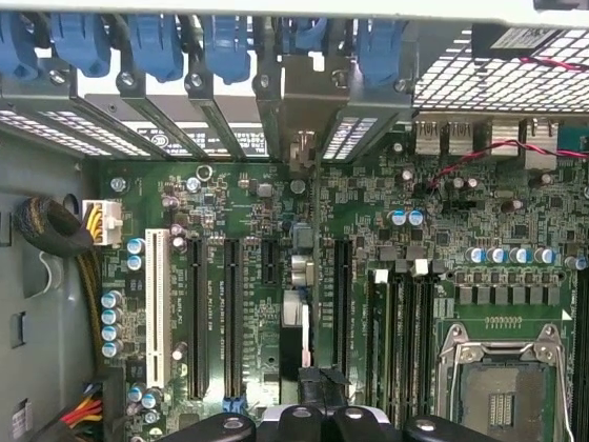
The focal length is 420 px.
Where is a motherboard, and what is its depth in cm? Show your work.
Pixel: (254, 272)
Edge pixels: (103, 275), (580, 303)
Span in the image = √((580 − 103)² + (303 − 275)²) = 478 px
Real span ≈ 27.6 cm
Distance from the camera = focal length × real span ÷ span in the image = 420 × 27.6 ÷ 478 = 24.3 cm
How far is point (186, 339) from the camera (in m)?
0.233
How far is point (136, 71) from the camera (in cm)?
12.1
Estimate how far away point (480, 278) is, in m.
0.238
